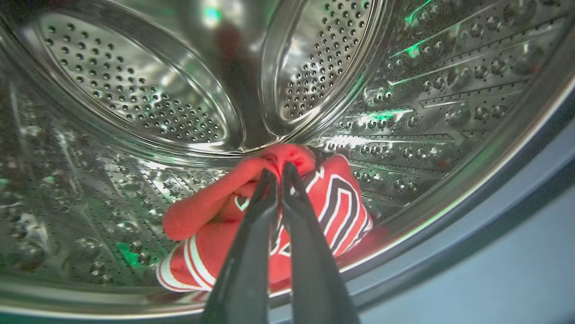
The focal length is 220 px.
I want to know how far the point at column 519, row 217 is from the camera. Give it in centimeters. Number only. 13.7
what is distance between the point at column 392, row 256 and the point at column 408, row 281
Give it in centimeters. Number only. 2.2
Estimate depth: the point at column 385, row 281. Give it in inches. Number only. 7.2
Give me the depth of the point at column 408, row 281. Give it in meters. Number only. 0.174
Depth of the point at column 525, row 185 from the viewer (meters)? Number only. 0.138
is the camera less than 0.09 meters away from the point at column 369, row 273 no
